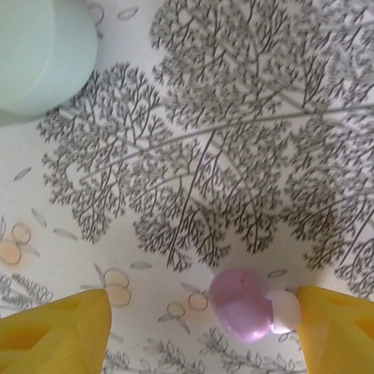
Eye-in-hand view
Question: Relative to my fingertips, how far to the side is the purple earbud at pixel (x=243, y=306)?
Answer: Around 1.1 centimetres right.

